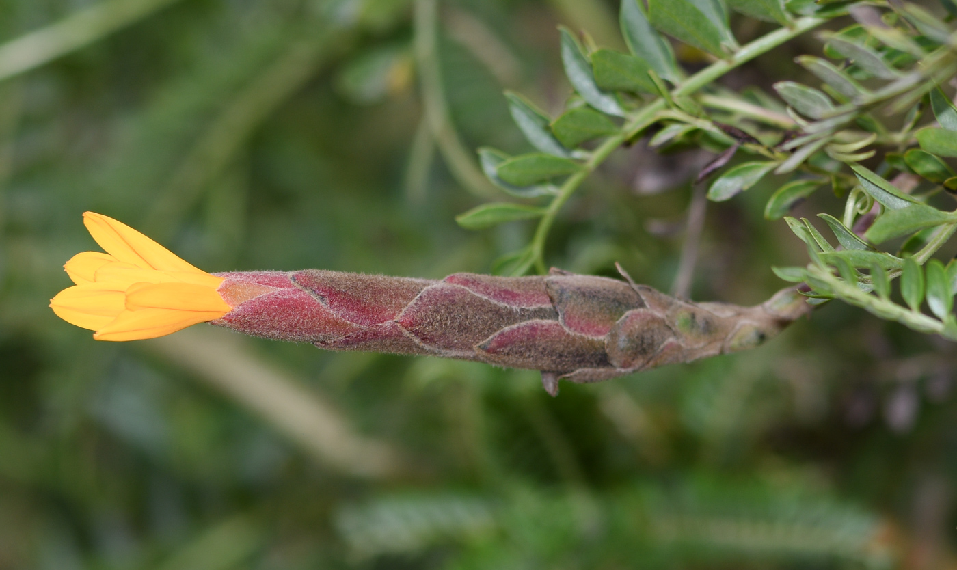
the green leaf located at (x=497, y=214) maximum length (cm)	1.0
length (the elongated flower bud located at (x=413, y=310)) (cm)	7.0
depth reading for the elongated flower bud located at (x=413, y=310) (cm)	8.5
